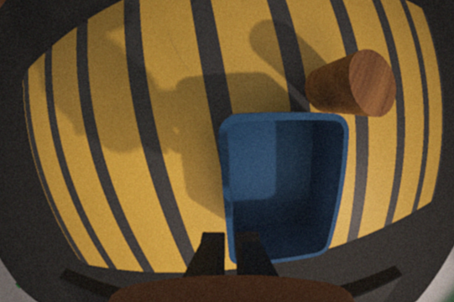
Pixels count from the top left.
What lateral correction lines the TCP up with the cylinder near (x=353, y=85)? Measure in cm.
5.5 cm right
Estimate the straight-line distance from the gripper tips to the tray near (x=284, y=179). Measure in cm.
Around 6.6 cm
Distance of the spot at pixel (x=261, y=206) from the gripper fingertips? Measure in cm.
Around 5.9 cm
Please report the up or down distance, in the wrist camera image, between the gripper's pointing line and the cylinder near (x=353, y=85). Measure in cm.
7.2 cm up
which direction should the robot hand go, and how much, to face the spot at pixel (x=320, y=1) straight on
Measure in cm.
7.2 cm right; 15.6 cm up
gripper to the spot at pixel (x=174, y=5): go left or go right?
Left
